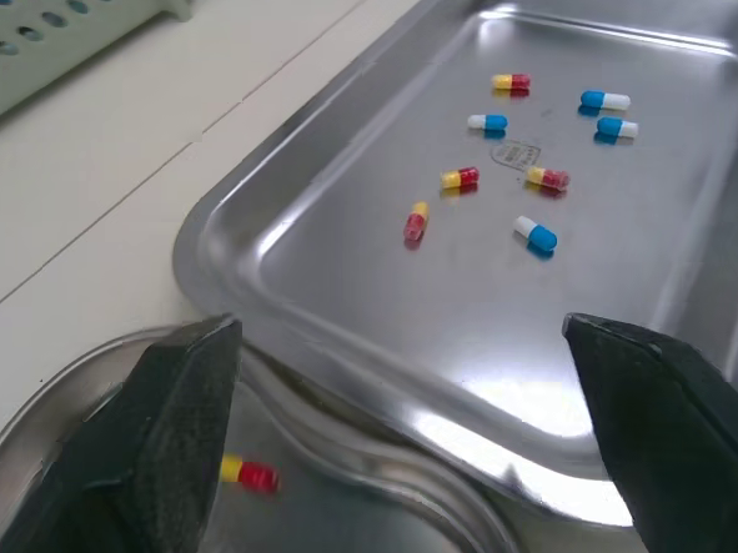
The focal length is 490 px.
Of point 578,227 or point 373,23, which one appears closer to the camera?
point 578,227

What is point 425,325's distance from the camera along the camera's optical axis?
0.628 feet

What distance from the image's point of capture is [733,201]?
201 mm

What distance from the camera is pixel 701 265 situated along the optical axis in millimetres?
186

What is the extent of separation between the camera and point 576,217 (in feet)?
0.711

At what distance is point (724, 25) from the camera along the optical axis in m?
0.272

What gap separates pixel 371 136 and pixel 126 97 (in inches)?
6.88

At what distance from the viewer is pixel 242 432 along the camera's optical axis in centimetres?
16.5

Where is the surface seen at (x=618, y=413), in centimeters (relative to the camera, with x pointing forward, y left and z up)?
(8.2, -4.2, -2.3)

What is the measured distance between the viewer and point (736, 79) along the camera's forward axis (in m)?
0.259

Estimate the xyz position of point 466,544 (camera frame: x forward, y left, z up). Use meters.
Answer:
(0.134, -0.027, -0.074)

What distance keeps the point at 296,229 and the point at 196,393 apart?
16.3 cm

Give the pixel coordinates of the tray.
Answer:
[375, 282]

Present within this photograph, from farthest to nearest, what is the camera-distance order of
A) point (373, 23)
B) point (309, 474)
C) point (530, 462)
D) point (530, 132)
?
point (373, 23), point (530, 132), point (309, 474), point (530, 462)

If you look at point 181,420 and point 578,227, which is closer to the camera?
point 181,420

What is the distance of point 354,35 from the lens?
1.108 ft

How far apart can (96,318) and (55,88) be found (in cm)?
22.2

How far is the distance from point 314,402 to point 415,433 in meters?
0.033
